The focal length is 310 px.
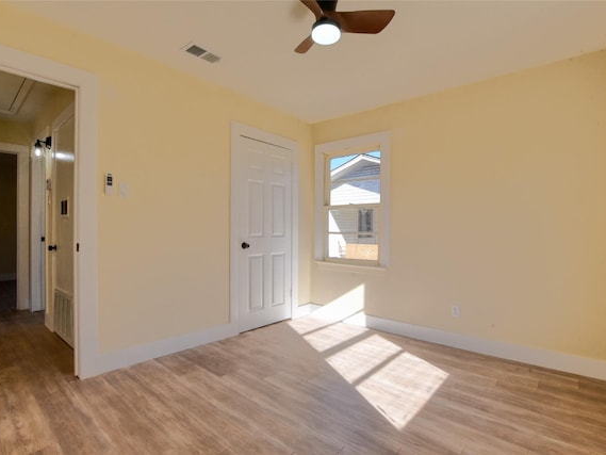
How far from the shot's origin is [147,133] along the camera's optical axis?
270 centimetres

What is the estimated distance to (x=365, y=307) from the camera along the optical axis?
3.68 m

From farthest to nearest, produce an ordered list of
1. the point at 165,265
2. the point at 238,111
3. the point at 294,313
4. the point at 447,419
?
the point at 294,313
the point at 238,111
the point at 165,265
the point at 447,419

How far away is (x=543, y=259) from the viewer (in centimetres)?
260

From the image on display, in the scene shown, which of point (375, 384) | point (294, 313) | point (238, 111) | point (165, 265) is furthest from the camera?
point (294, 313)

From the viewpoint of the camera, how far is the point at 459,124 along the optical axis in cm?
303

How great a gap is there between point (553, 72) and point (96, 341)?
167 inches

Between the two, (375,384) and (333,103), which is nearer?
(375,384)

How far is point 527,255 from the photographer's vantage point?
8.76 ft

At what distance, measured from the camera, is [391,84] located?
301 cm

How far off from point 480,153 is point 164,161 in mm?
2891

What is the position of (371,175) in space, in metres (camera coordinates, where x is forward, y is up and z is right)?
(3.71, 0.62, 0.81)

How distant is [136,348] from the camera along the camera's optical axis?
2.65 meters

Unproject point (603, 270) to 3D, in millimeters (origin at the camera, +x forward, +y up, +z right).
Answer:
(2374, -328, 2309)

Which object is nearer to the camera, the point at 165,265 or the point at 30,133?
the point at 165,265

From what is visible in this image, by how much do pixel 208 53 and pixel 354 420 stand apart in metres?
2.88

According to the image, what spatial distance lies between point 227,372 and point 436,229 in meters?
2.36

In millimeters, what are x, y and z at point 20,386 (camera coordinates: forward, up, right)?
(2278, -1137, -2020)

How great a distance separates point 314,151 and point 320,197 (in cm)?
63

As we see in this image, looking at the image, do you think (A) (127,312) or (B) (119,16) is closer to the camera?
(B) (119,16)

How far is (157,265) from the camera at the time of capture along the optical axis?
2.77 m

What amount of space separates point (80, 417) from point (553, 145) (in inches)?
155

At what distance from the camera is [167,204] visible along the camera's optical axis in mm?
2828
